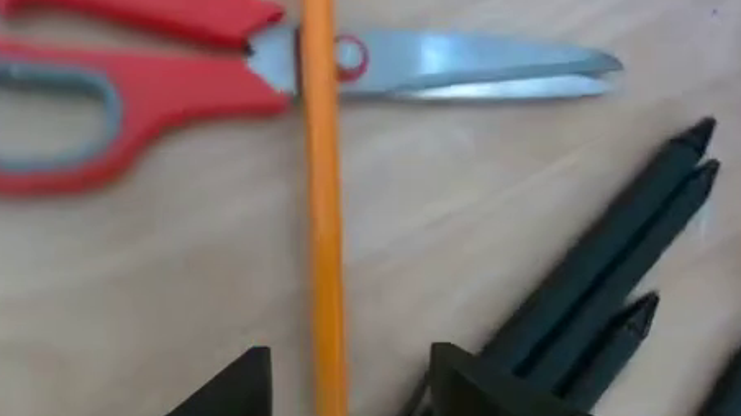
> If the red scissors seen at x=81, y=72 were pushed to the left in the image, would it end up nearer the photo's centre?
no
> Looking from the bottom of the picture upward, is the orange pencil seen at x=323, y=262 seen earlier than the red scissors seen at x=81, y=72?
yes
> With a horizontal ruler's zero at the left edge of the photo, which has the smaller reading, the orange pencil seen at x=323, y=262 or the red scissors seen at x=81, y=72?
the red scissors
